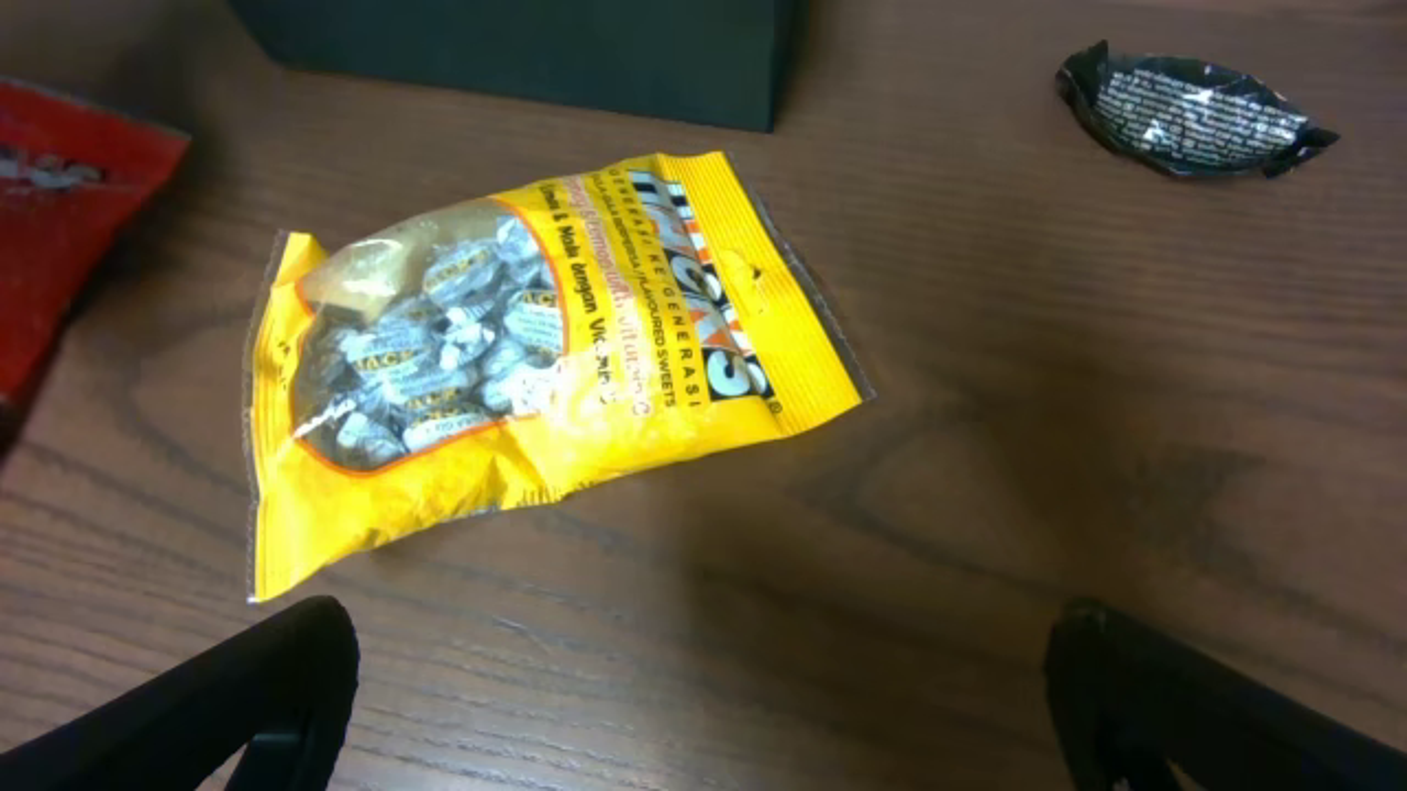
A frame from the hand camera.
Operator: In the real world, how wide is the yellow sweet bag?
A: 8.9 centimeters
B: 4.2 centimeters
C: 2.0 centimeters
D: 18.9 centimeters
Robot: A: 8.9 centimeters
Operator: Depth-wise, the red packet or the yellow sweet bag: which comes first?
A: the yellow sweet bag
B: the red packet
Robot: A: the yellow sweet bag
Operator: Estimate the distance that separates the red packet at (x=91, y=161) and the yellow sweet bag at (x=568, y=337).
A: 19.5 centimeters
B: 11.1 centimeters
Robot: A: 19.5 centimeters
